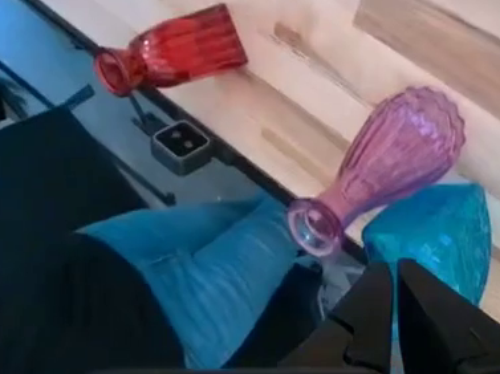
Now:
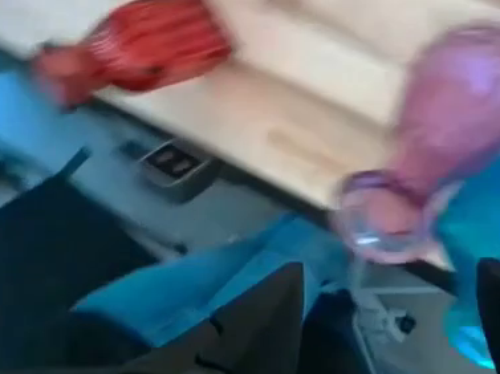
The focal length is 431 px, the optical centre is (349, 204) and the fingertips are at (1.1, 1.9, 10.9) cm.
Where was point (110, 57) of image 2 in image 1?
[150, 62]
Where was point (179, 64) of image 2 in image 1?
[200, 71]
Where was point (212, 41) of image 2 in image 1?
[228, 55]
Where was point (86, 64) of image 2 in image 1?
[131, 65]
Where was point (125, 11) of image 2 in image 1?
[166, 25]
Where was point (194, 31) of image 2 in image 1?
[215, 46]
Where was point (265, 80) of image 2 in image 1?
[265, 90]
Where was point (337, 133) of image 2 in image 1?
[314, 141]
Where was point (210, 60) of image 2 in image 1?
[223, 69]
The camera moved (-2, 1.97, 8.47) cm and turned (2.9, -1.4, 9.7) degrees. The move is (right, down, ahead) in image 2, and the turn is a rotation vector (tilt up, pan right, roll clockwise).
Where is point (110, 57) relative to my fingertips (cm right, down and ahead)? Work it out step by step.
In image 1: (150, 62)
Lens distortion: small
With the camera's turn undone = (150, 62) rotated by (-2.9, 1.4, -9.7) degrees = (146, 121)
Parallax in y = 121 - 57 = 64 px
Pixels from centre = 121 - 204 = -83 px
Depth = (focal length × move down - pixels from centre × move ahead) / parallax = (431 × 1.97 - (-83) × 8.47) / 64 = (849.07 - (-703.01)) / 64 = 1552.08 / 64 = 24.3 cm
Right of the camera ≈ -13.7 cm
Down from the camera ≈ -8.3 cm
From the fingertips = (right, down, depth) - fingertips = (-13.7, -8.3, 24.3) - (1.1, 1.9, 10.9) = (-14.8, -10.2, 13.4) cm
Between the fingers? no
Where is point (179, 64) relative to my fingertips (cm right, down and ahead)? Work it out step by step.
In image 1: (200, 71)
Lens distortion: small
With the camera's turn undone = (200, 71) rotated by (-2.9, 1.4, -9.7) degrees = (195, 121)
Parallax in y = 121 - 64 = 57 px
Pixels from centre = 121 - 204 = -83 px
Depth = (focal length × move down - pixels from centre × move ahead) / parallax = (431 × 1.97 - (-83) × 8.47) / 57 = (849.07 - (-703.01)) / 57 = 1552.08 / 57 = 27.2 cm
Right of the camera = (x - centre x) × depth / focal length = (179 - 349) × 27.2 / 431 = -10.7 cm
Down from the camera = (y - centre y) × depth / focal length = (64 - 204) × 27.2 / 431 = -8.8 cm
From the fingertips = (right, down, depth) - fingertips = (-10.7, -8.8, 27.2) - (1.1, 1.9, 10.9) = (-11.8, -10.7, 16.3) cm
Between the fingers? no
